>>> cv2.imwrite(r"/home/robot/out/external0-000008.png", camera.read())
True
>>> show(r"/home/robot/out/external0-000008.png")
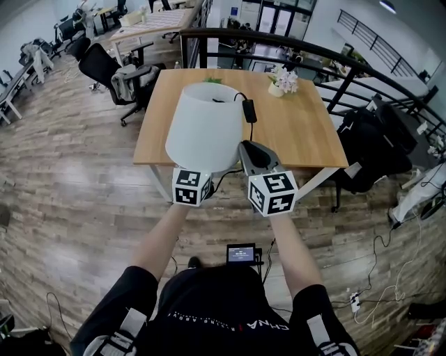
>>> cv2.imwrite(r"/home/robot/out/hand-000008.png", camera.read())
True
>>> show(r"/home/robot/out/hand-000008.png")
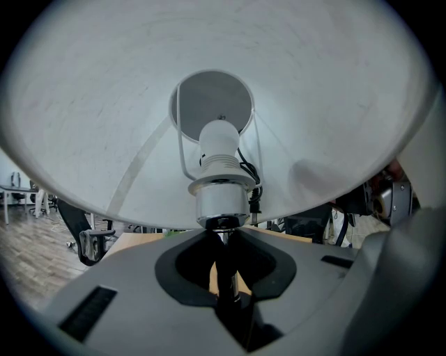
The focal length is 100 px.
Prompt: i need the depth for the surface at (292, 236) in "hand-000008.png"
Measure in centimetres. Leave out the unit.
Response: 70.3

